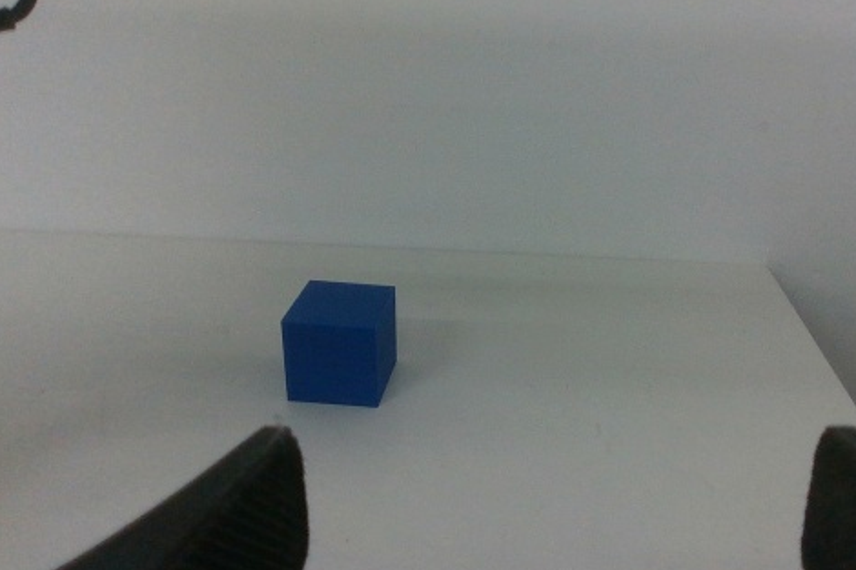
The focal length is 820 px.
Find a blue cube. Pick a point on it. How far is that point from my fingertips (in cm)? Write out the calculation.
Where the fingertips would meet: at (552, 495), depth ~ 11.9 cm
Blue cube: at (341, 314), depth ~ 44.2 cm
Ahead = object depth - fingertip depth = 44.2 - 11.9 = 32.3 cm
Right of the fingertips ~ -9.3 cm
Down from the fingertips ~ -1.0 cm
Straight-line distance = sqrt(ahead**2 + right**2 + down**2) = sqrt(32.3**2 + (-9.3)**2 + (-1.0)**2) = 33.6 cm
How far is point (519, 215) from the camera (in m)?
0.639
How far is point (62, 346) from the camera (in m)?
0.496
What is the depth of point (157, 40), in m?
0.584
